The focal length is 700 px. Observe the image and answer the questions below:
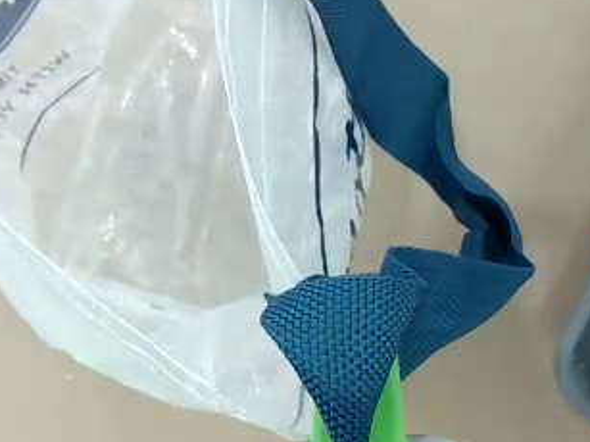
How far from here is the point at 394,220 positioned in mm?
420

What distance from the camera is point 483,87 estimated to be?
16.26 inches

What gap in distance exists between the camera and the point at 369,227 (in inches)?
16.68

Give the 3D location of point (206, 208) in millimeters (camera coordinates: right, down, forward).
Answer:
(-54, -8, 421)

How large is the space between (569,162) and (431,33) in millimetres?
120

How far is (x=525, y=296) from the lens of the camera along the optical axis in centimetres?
38.7

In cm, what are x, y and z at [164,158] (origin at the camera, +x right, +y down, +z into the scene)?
(-8.1, -3.9, 42.6)

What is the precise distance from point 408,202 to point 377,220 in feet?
0.071

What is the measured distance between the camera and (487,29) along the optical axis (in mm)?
417

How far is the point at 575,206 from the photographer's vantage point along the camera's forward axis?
15.20 inches

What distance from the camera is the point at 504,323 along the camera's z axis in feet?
1.274

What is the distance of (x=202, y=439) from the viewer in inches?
17.27

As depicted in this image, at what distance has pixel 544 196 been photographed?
1.288 feet

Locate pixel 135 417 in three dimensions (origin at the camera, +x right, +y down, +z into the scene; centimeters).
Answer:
(-11.0, 13.4, 45.6)
